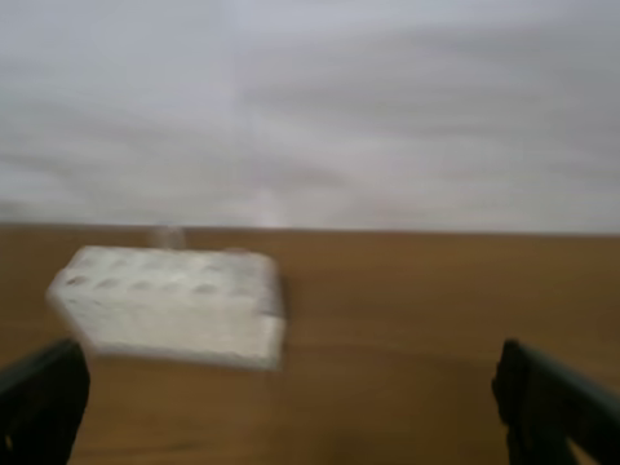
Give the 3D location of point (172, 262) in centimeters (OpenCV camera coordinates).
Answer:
(-11.7, 2.6, 35.4)

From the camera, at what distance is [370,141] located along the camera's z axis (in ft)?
1.409

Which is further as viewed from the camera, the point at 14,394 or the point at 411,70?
the point at 411,70

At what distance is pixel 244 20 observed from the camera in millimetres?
365

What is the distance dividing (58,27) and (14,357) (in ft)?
1.051

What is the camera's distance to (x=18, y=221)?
567mm

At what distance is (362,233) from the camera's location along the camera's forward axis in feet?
1.659

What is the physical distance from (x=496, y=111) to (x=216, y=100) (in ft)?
0.875

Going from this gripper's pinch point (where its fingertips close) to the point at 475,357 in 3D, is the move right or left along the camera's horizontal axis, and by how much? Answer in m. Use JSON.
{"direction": "right", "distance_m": 0.148}

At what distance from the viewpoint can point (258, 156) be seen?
0.456m

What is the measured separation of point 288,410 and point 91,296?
18.8cm

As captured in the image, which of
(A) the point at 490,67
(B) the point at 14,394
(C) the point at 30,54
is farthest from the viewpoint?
(C) the point at 30,54

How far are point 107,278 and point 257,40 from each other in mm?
245

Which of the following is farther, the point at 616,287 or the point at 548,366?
the point at 616,287

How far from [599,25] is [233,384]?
16.51 inches

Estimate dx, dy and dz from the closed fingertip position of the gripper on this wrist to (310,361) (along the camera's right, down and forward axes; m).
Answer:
(0.004, 0.085, 0.280)

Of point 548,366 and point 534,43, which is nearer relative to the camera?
point 548,366

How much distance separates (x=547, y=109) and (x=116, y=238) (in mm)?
499

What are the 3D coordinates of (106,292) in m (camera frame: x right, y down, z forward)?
(-0.167, 0.049, 0.338)

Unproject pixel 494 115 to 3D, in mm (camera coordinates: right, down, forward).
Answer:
(170, -109, 399)

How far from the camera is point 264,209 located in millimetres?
503

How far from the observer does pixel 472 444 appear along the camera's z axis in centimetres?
31.5

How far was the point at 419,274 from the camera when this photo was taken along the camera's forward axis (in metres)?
0.449

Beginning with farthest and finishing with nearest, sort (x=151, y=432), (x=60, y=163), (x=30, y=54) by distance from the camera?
(x=60, y=163)
(x=30, y=54)
(x=151, y=432)

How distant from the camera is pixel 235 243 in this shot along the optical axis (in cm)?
50.7

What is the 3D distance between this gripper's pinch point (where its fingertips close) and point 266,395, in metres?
0.280

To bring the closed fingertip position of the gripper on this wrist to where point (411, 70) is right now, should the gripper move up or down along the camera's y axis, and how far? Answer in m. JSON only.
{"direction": "up", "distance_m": 0.174}
